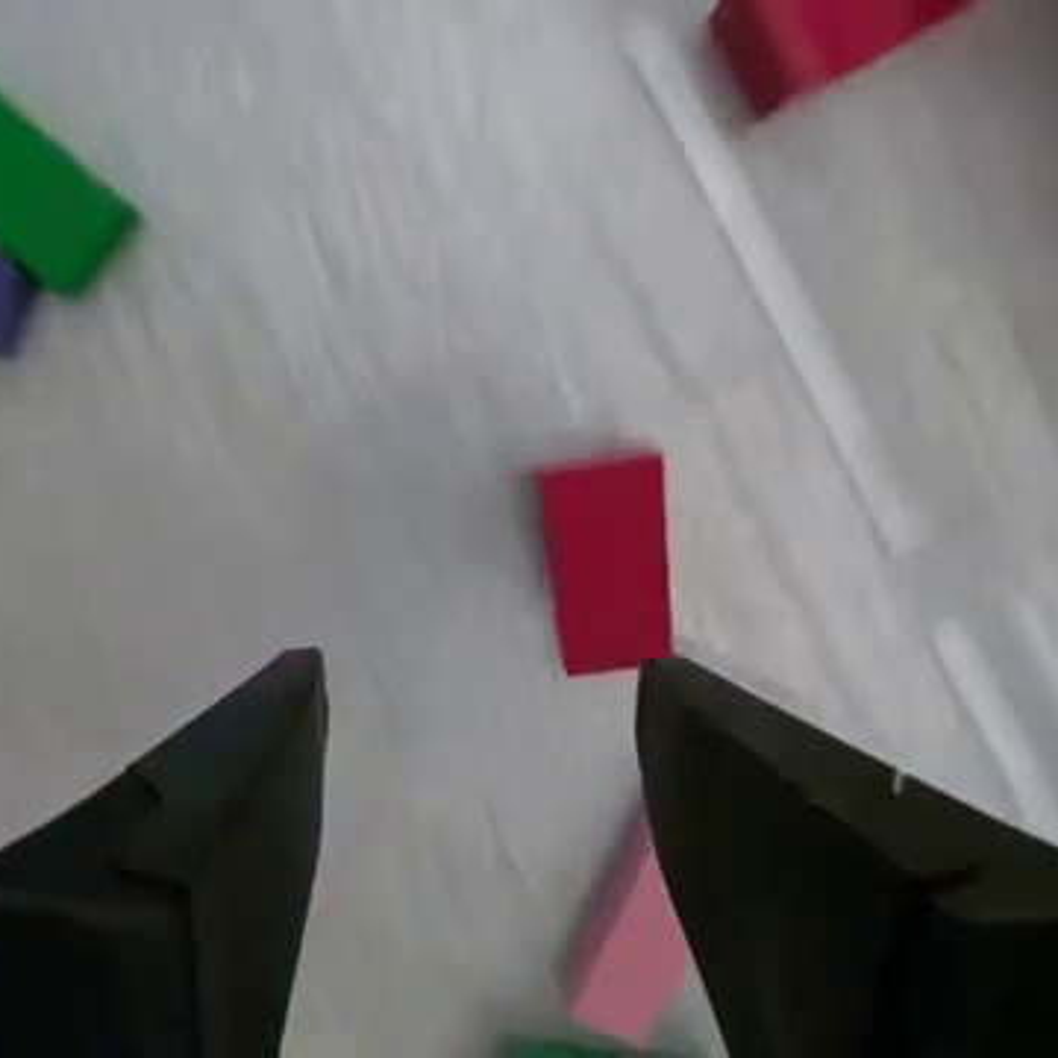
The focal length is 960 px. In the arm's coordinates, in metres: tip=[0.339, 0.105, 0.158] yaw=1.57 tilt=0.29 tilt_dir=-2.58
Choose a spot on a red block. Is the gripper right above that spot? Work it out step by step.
Red block: at (603, 559)
Going straight down, the gripper lands at: (528, 535)
Error right in the picture ≈ 0.020 m
Error up in the picture ≈ -0.005 m
Picture right, in the arm's axes = (cos(yaw), sin(yaw)) = (cos(1.57), sin(1.57)) = (0.001, 1.000)
Picture up, in the arm's axes = (-sin(yaw), cos(yaw)) = (-1.000, 0.001)
Move = error right · picture right + error up · picture up = 0.020 · (0.001, 1.000) + (-0.005) · (-1.000, 0.001) = (0.005, 0.020) m
Target = tip + move = (0.339, 0.105) + (0.005, 0.020) = (0.344, 0.125) m
Distance to move = √(0.005² + 0.020²) = 0.021 m
Lined up (within 0.02 m)? 0.021 ≥ 0.02, so no
